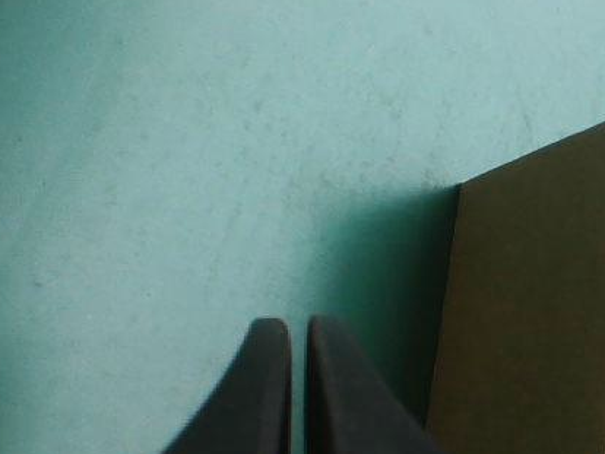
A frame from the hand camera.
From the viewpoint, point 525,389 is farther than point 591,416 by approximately 3.6 centimetres.
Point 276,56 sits 32.7 centimetres from the camera.
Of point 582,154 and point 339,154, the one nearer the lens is point 582,154.
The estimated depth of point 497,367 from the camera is 29.1 centimetres.
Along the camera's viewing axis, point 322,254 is 32.1 centimetres out.
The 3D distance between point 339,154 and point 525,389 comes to 13.1 centimetres.
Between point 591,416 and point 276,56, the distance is 19.6 centimetres.
